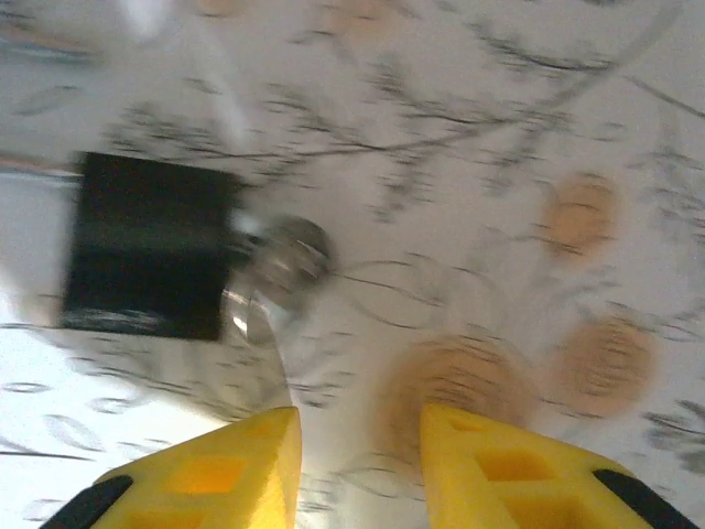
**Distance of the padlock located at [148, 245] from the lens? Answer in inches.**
3.2

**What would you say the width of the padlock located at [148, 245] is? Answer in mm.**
34

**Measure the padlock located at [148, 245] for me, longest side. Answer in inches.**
1.9

